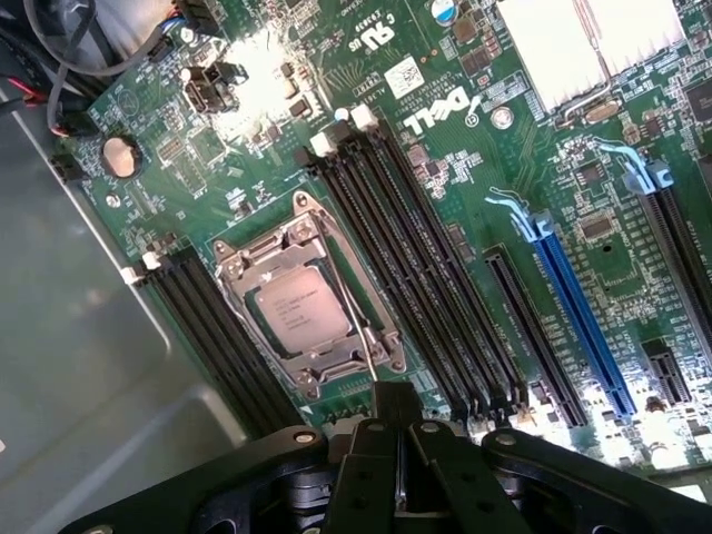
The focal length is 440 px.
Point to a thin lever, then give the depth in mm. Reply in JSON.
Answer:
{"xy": [354, 323], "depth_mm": 211}

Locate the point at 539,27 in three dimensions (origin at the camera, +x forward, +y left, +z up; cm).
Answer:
(14.4, -6.1, 8.1)

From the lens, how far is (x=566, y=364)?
194 millimetres

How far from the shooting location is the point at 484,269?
0.190 meters

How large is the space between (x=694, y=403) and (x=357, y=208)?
166 millimetres

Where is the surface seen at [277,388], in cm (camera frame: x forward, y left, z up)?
(24.8, 4.4, -6.6)

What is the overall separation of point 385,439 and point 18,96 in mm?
249

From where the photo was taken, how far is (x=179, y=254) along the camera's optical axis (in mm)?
225

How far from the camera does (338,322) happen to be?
0.213 meters

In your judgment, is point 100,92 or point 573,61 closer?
point 573,61

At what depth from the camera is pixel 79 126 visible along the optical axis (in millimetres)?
217

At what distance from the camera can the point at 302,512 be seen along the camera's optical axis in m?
0.101

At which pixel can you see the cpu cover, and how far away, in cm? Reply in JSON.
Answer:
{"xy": [247, 265], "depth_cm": 22.2}

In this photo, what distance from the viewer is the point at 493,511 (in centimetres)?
7.3

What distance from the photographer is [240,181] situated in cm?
21.1

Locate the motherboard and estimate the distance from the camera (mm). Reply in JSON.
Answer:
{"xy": [466, 145], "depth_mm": 174}

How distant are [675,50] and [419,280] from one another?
0.401 feet

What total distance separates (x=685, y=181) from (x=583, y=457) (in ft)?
0.388

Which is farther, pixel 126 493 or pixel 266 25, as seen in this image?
pixel 126 493
